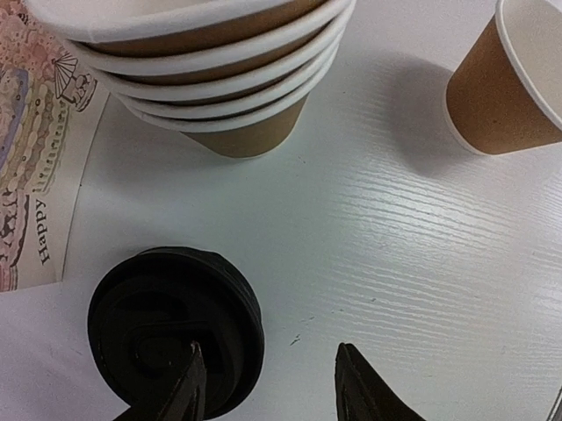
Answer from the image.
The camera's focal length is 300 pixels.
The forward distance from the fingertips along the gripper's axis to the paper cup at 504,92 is 2.3 in.
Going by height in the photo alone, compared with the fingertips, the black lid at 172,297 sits higher.
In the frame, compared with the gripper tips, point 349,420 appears lower.
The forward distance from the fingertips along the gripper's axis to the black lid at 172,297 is 1.0 in.
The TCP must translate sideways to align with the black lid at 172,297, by 1.6 in left.
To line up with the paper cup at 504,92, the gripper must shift right.
